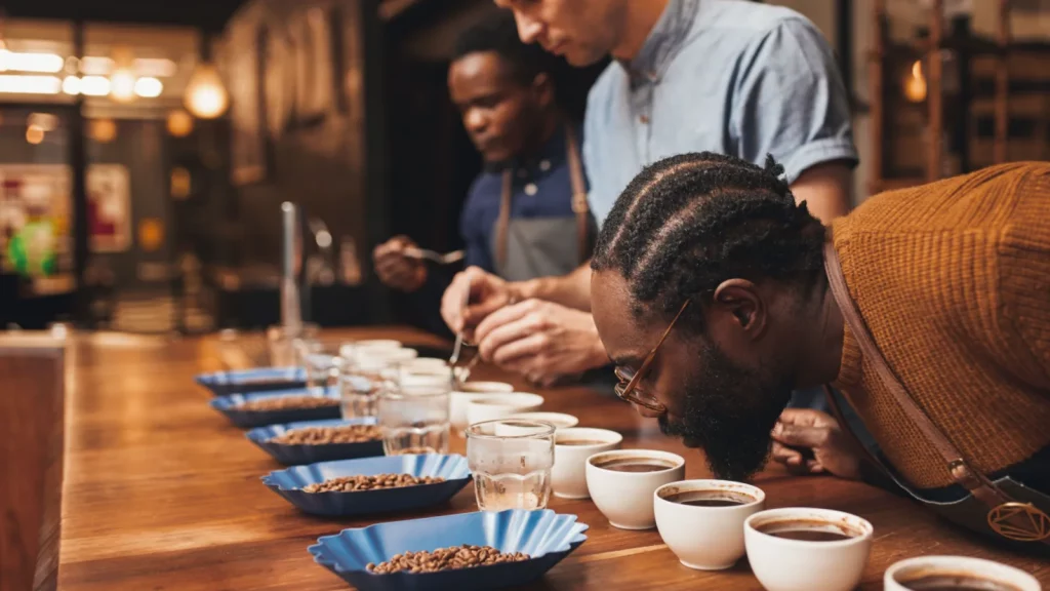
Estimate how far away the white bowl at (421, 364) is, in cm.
216.6
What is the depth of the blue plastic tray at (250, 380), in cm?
247.7
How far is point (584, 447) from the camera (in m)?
1.411
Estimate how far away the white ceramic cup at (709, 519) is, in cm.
109.7
